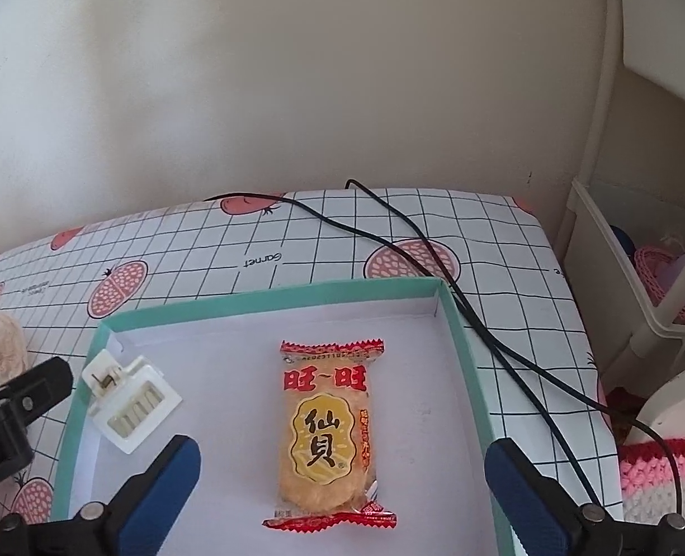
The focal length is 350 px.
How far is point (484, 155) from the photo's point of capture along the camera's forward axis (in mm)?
345

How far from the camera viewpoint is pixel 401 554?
0.376 feet

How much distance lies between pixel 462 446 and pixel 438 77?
326mm

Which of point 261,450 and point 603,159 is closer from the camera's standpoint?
point 261,450

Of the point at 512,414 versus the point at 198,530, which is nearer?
the point at 198,530

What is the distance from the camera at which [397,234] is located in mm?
273

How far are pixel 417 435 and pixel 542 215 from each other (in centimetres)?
34.5

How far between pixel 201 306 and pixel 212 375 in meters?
0.04

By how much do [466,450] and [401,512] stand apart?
45mm

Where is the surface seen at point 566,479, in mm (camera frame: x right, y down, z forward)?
(120, 99, 129)

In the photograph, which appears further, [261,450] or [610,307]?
[610,307]

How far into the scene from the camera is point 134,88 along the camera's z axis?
312mm

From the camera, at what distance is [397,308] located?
0.20 meters

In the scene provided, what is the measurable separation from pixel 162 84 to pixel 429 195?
32.1 centimetres

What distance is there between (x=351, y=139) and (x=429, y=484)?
0.34 metres

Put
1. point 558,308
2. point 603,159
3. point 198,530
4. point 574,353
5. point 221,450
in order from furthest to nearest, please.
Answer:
point 603,159 > point 558,308 > point 574,353 > point 221,450 > point 198,530

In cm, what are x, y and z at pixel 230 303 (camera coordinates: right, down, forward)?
(-6.8, 1.4, 20.0)

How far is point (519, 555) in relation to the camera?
0.349 ft

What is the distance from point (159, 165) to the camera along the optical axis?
1.277ft

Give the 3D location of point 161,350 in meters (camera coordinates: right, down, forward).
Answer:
(-0.123, 0.045, 0.207)

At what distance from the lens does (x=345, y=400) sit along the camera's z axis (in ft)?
0.48

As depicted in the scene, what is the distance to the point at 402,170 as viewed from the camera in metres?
0.38

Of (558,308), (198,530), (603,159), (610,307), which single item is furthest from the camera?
(603,159)
